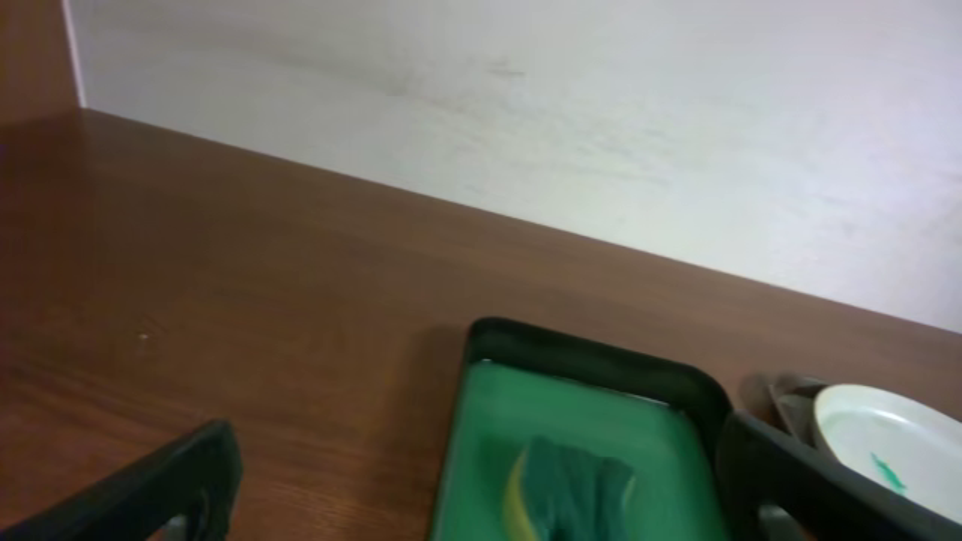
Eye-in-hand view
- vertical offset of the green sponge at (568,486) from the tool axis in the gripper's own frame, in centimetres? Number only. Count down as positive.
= +14.4
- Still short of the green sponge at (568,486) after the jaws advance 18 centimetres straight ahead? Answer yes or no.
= No.
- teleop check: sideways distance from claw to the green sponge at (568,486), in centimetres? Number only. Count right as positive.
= +4.7
